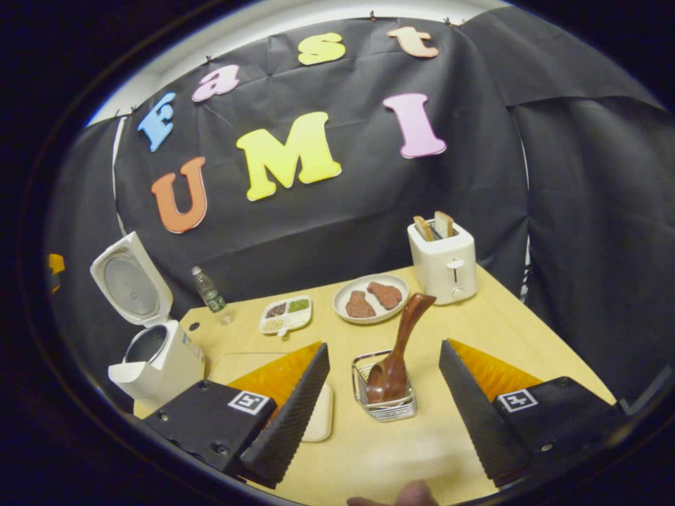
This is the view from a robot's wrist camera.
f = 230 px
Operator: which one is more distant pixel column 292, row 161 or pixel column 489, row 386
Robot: Pixel column 292, row 161.
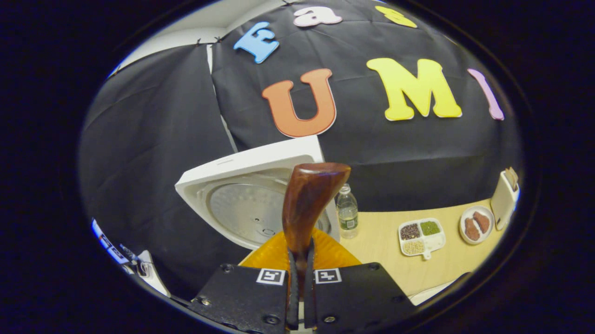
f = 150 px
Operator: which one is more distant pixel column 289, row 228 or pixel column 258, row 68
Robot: Pixel column 258, row 68.
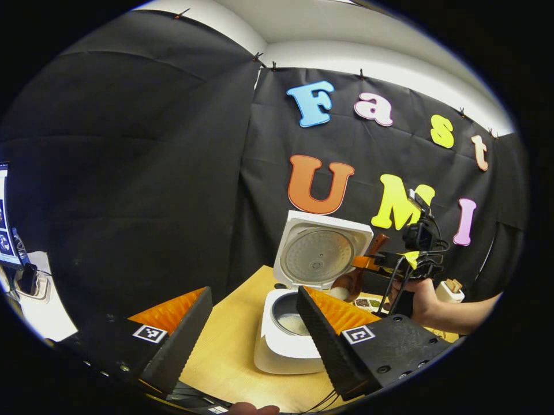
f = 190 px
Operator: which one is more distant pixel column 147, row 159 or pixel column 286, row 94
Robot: Pixel column 286, row 94.
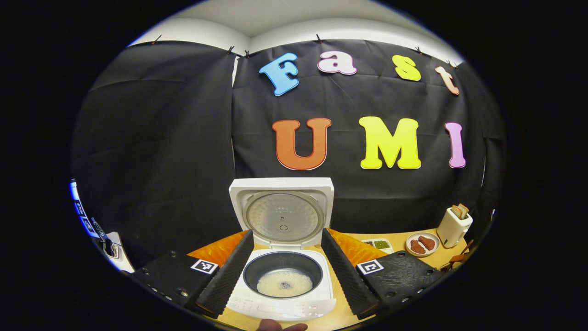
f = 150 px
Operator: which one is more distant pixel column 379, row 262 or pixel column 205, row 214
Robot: Pixel column 205, row 214.
